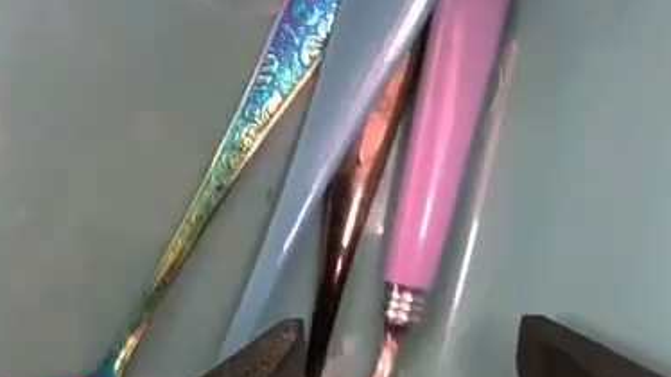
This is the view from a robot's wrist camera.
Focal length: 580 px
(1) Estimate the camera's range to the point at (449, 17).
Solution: 13.0 cm.
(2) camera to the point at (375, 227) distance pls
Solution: 13.6 cm.
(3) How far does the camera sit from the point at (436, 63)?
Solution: 13.0 cm.
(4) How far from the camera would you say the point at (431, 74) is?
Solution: 13.1 cm.
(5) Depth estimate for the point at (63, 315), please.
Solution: 13.9 cm.
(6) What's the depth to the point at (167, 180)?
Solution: 14.1 cm.
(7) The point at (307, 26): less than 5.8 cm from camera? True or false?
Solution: False.
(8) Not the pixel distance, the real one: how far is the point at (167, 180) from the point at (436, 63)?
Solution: 6.8 cm.
